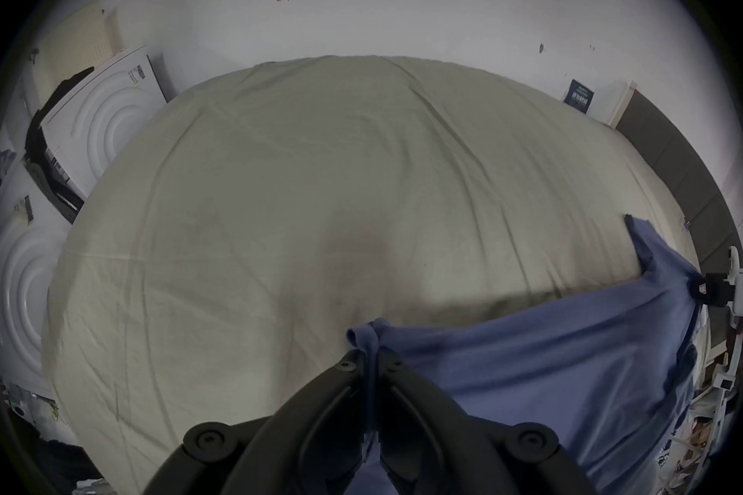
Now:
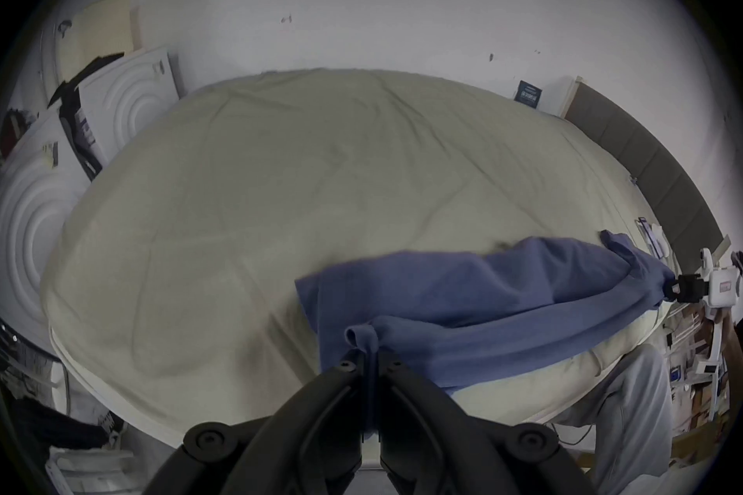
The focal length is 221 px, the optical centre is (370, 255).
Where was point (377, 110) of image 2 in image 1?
[398, 159]
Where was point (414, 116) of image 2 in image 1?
[463, 173]
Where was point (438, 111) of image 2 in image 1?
[497, 150]
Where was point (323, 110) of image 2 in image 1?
[303, 162]
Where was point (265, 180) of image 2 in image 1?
[205, 376]
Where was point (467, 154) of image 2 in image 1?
[547, 284]
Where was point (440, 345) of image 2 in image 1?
moved
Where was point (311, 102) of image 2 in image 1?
[291, 136]
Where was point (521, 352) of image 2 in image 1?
moved
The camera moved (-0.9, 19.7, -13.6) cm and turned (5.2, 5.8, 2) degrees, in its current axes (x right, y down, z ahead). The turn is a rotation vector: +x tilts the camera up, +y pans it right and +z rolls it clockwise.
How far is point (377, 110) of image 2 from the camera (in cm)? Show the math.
In image 1: (398, 159)
Lens distortion: too large to triangulate
Depth ≈ 37.3 cm
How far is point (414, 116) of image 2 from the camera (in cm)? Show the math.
In image 1: (463, 173)
Lens distortion: too large to triangulate
Depth ≈ 37.1 cm
